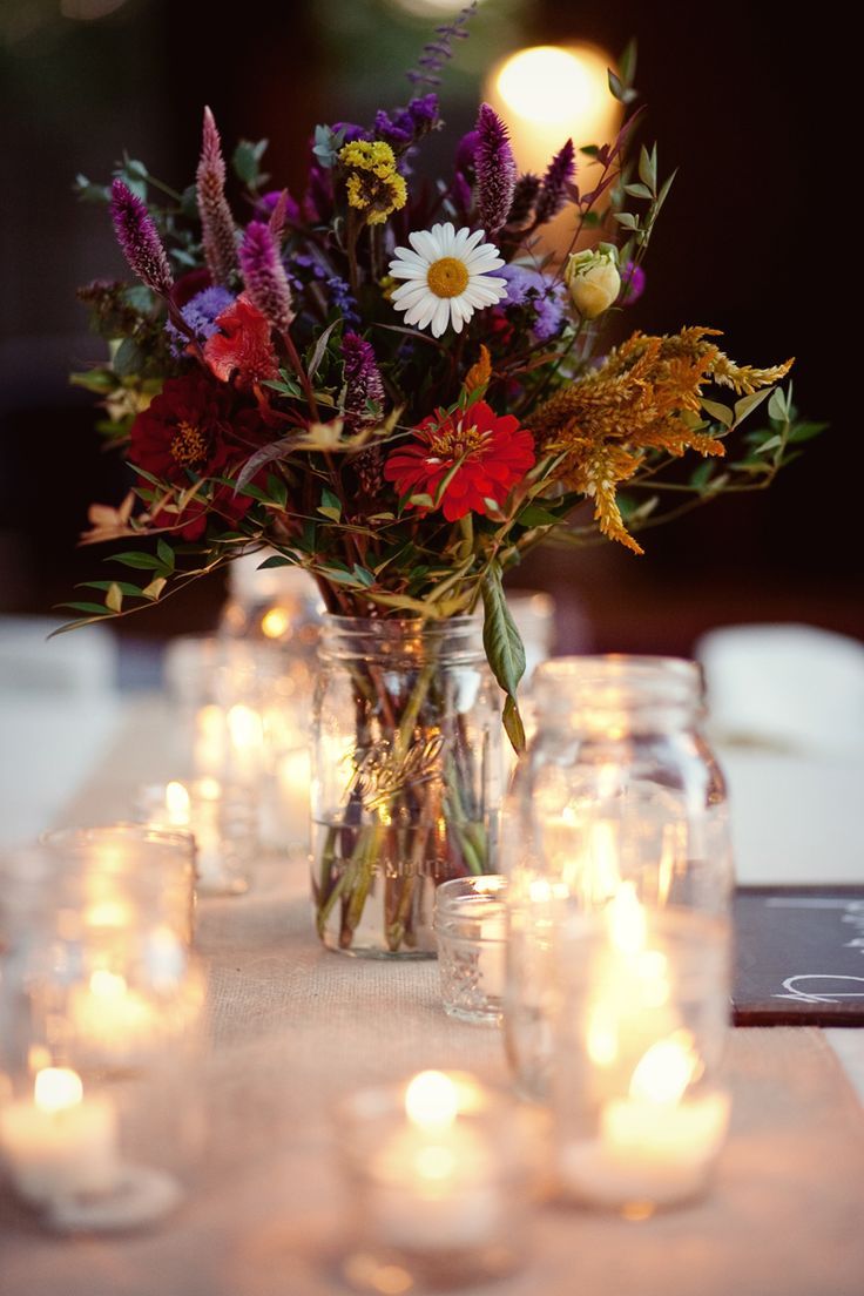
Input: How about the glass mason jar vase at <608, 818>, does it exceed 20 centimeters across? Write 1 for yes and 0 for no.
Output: 0
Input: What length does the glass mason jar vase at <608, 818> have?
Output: 16.7 centimeters
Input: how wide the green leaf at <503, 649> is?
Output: 1.6 centimeters
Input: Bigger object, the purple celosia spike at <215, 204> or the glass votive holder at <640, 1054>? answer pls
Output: The glass votive holder
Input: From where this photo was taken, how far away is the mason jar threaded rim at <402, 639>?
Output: 101.3 centimeters
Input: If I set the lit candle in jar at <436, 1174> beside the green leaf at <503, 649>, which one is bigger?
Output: The green leaf
